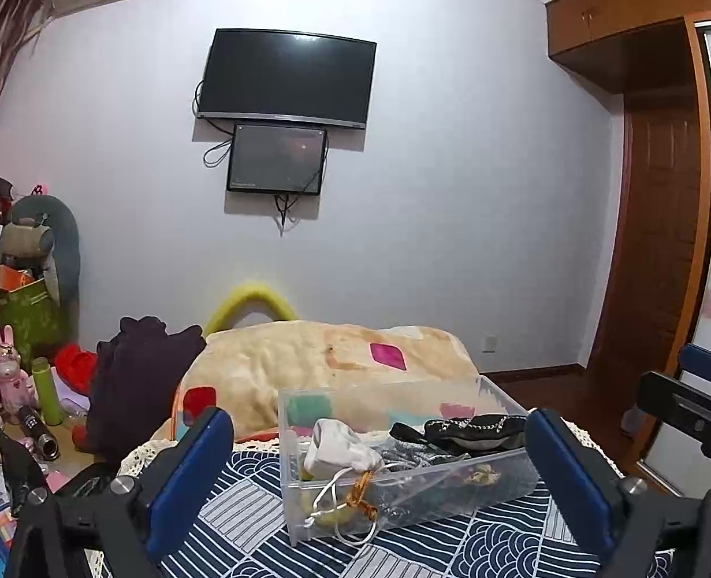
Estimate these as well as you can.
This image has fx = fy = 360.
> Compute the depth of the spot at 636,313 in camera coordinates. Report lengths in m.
1.66
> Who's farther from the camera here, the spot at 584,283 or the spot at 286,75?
spot at 584,283
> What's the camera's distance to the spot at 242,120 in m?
1.30
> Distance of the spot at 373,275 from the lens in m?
1.65
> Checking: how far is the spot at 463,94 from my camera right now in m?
1.52
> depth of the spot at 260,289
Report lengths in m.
1.52
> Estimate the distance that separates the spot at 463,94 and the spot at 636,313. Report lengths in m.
1.62
